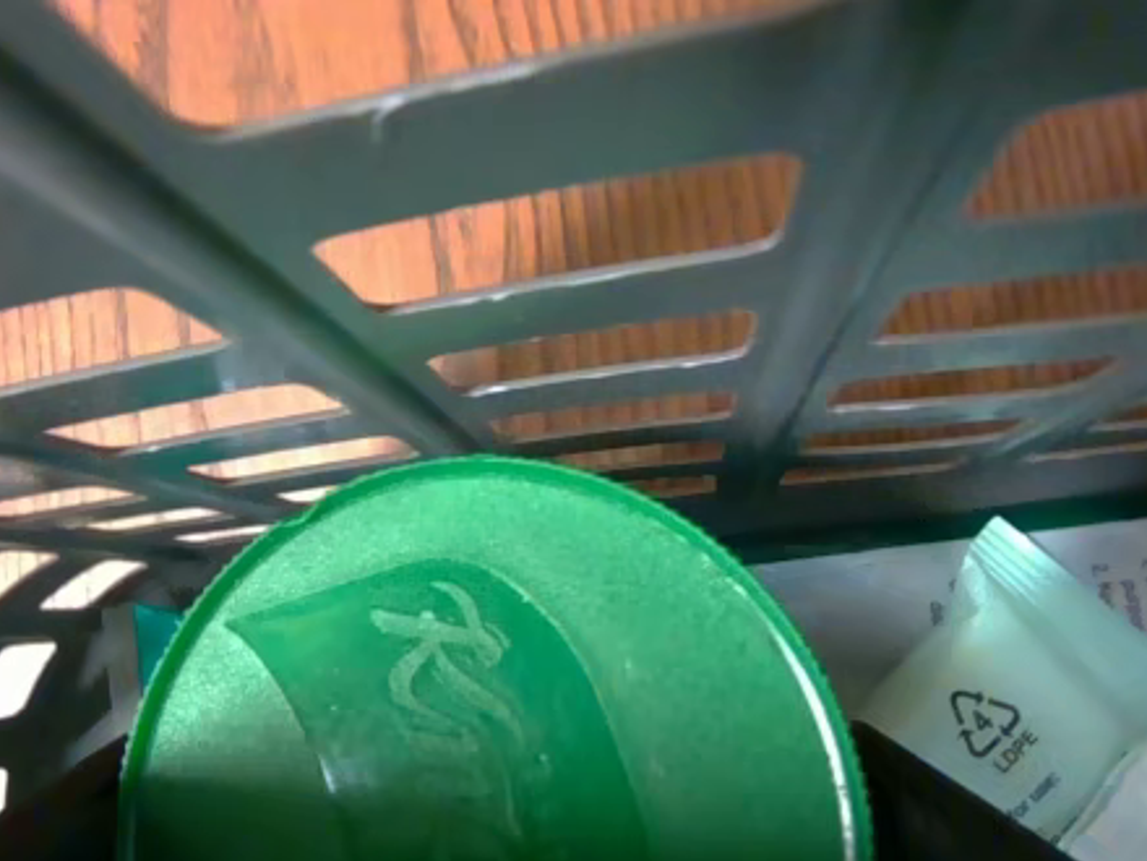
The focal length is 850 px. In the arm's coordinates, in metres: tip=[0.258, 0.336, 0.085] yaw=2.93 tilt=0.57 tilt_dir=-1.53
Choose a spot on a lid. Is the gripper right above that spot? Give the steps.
Lid: pixel (488, 734)
Going straight down, the gripper lands at: (491, 770)
Error right in the image ≈ 0.003 m
Error up in the image ≈ 0.008 m
Image right, in the arm's axes = (cos(yaw), sin(yaw)) = (cos(2.93), sin(2.93)) = (-0.978, 0.210)
Image up, in the arm's axes = (-sin(yaw), cos(yaw)) = (-0.210, -0.978)
Move = error right × image right + error up × image up = 0.003 × (-0.978, 0.210) + 0.008 × (-0.210, -0.978) = (-0.005, -0.007) m
Goal = tip + move = (0.258, 0.336) + (-0.005, -0.007) = (0.253, 0.329) m
Distance to move = √((-0.005)² + (-0.007)²) = 0.009 m
Lined up (within 0.02 m)? 0.009 < 0.02, so yes
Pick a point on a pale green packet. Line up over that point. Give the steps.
Pale green packet: pixel (1033, 700)
Going straight down, the gripper lands at: (491, 770)
Error right in the image ≈ 0.075 m
Error up in the image ≈ 0.003 m
Image right, in the arm's axes = (cos(yaw), sin(yaw)) = (cos(2.93), sin(2.93)) = (-0.978, 0.210)
Image up, in the arm's axes = (-sin(yaw), cos(yaw)) = (-0.210, -0.978)
Move = error right × image right + error up × image up = 0.075 × (-0.978, 0.210) + 0.003 × (-0.210, -0.978) = (-0.074, 0.013) m
Goal = tip + move = (0.258, 0.336) + (-0.074, 0.013) = (0.184, 0.349) m
Distance to move = √((-0.074)² + 0.013²) = 0.075 m
Lined up before moving (within 0.02 m)? 0.075 ≥ 0.02, so no
